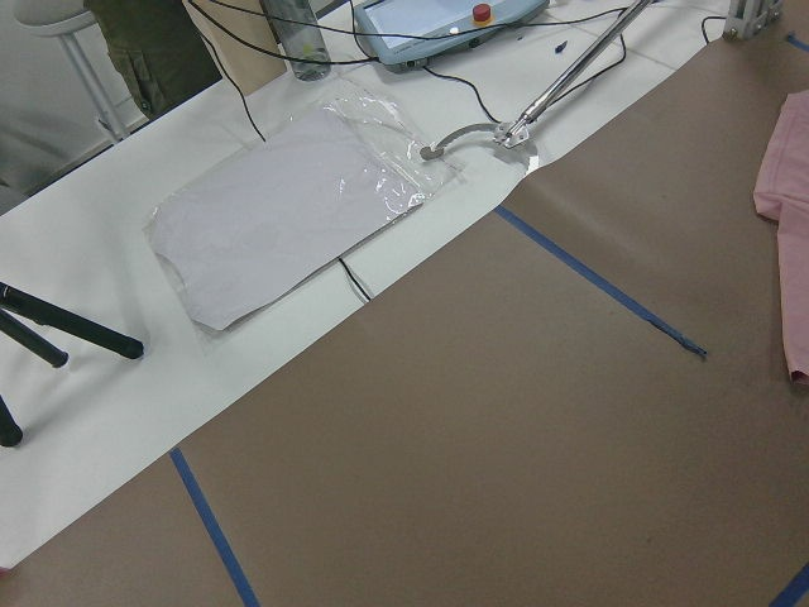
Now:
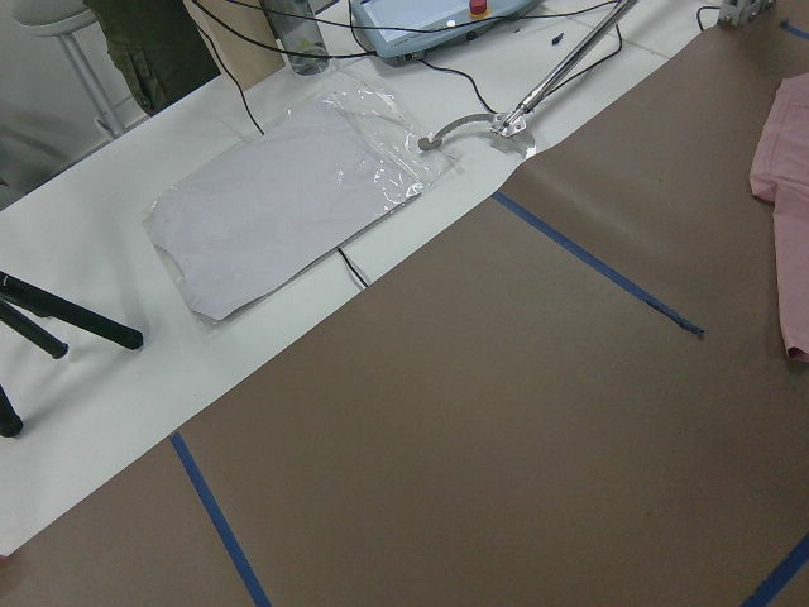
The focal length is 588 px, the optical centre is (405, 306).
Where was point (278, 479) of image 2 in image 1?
[279, 498]
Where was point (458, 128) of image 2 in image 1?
[460, 137]
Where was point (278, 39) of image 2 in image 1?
[280, 44]
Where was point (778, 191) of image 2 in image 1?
[782, 210]
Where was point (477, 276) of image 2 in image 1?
[479, 292]
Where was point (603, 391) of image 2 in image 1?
[605, 412]
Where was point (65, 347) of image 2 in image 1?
[65, 356]
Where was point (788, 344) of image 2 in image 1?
[791, 367]
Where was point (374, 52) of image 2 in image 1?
[377, 58]
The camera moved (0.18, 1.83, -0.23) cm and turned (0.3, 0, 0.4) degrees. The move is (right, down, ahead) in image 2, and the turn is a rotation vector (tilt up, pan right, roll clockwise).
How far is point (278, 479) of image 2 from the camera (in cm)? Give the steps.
Same point in image 1: (279, 498)
Lens distortion: small
Corrected for the turn = (279, 498) rotated by (-0.3, 0, -0.4) degrees = (280, 502)
Parallax in y = 502 - 479 = 23 px
Pixels from centre = 502 - 306 = 196 px
Depth = (focal length * move down - pixels from centre * move ahead) / parallax = (588 * 1.83 - 196 * (-0.23)) / 23 = (1076.04 - (-45.08)) / 23 = 1121.12 / 23 = 48.7 cm
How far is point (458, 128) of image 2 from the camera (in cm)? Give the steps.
Same point in image 1: (460, 137)
Lens distortion: small
Corrected for the turn = (460, 137) rotated by (-0.3, 0, -0.4) degrees = (459, 140)
Parallax in y = 140 - 128 = 12 px
Pixels from centre = 140 - 306 = -166 px
Depth = (focal length * move down - pixels from centre * move ahead) / parallax = (588 * 1.83 - (-166) * (-0.23)) / 12 = (1076.04 - 38.18) / 12 = 1037.86 / 12 = 86.5 cm
